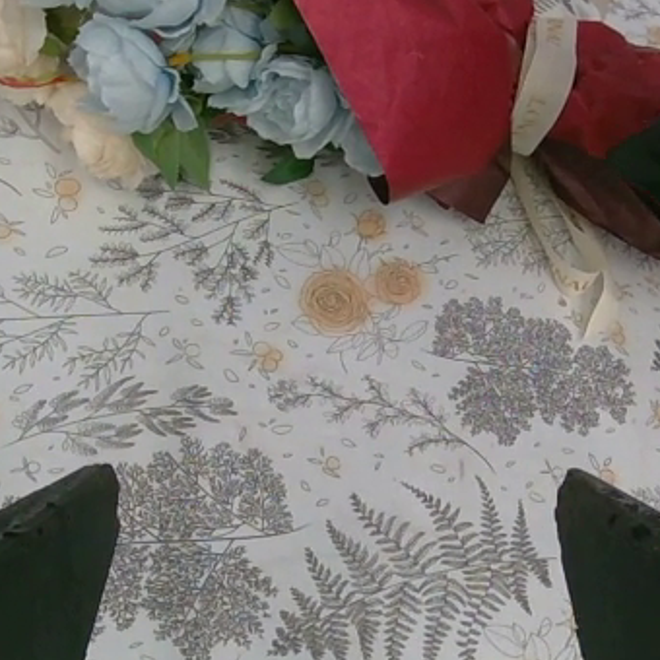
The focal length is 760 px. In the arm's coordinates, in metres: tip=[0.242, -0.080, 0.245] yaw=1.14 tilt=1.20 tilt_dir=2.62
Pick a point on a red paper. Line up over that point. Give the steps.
Red paper: pixel (414, 2)
Spot straight below the gripper: (217, 573)
Gap right in the picture ~ 0.062 m
Gap up in the picture ~ 0.244 m
Picture right, in the arm's axes = (cos(yaw), sin(yaw)) = (cos(1.14), sin(1.14)) = (0.418, 0.909)
Picture up, in the arm's axes = (-sin(yaw), cos(yaw)) = (-0.909, 0.418)
Move = gap right * picture right + gap up * picture up = 0.062 * (0.418, 0.909) + 0.244 * (-0.909, 0.418) = (-0.196, 0.158) m
New position = tip + move = (0.242, -0.080) + (-0.196, 0.158) = (0.046, 0.078) m
Distance to move = sqrt((-0.196)**2 + 0.158**2) = 0.252 m
Lined up to begin with (within 0.02 m)? 0.252 >= 0.02, so no
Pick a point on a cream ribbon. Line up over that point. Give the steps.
Cream ribbon: pixel (569, 241)
Spot straight below the gripper: (217, 573)
Gap right in the picture ~ 0.206 m
Gap up in the picture ~ 0.208 m
Picture right, in the arm's axes = (cos(yaw), sin(yaw)) = (cos(1.14), sin(1.14)) = (0.418, 0.909)
Picture up, in the arm's axes = (-sin(yaw), cos(yaw)) = (-0.909, 0.418)
Move = gap right * picture right + gap up * picture up = 0.206 * (0.418, 0.909) + 0.208 * (-0.909, 0.418) = (-0.103, 0.274) m
New position = tip + move = (0.242, -0.080) + (-0.103, 0.274) = (0.139, 0.194) m
Distance to move = sqrt((-0.103)**2 + 0.274**2) = 0.293 m
Lined up to begin with (within 0.02 m)? 0.293 >= 0.02, so no
